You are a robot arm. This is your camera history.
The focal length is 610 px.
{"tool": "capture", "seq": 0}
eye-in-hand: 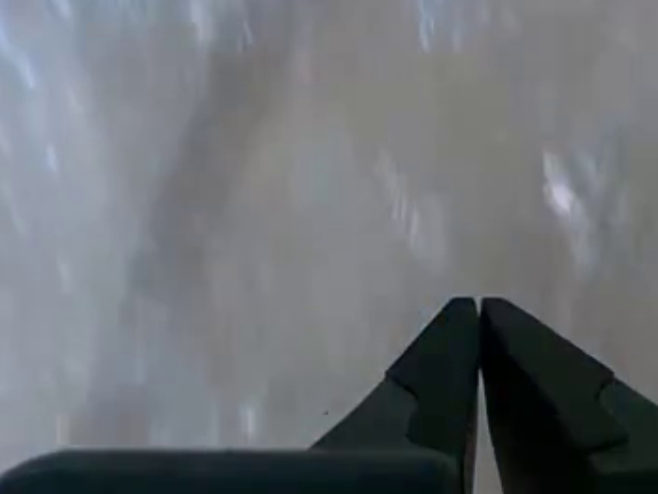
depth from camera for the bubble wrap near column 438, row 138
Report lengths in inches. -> 5.4
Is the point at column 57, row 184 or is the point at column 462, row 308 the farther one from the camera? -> point at column 57, row 184
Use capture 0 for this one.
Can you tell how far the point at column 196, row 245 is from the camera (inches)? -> 5.2
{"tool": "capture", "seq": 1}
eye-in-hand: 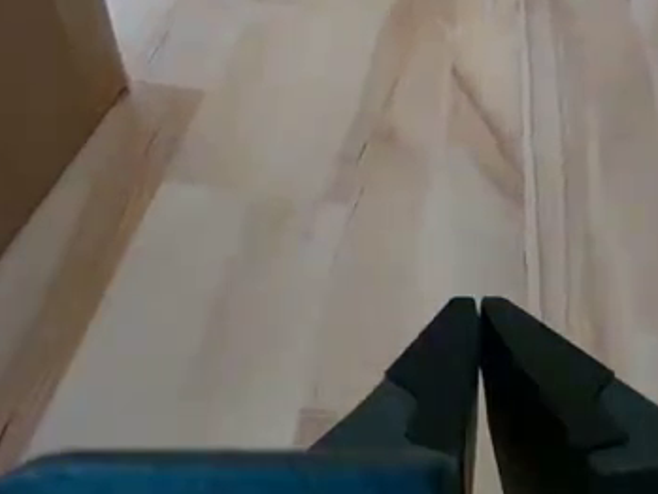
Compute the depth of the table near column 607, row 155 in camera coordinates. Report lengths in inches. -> 13.3
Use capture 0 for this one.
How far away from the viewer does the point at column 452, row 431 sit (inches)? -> 2.4
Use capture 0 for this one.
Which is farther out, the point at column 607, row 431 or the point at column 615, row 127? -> point at column 615, row 127
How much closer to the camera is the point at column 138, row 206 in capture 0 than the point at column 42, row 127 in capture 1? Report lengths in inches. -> 6.4
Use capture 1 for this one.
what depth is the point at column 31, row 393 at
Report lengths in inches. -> 9.8
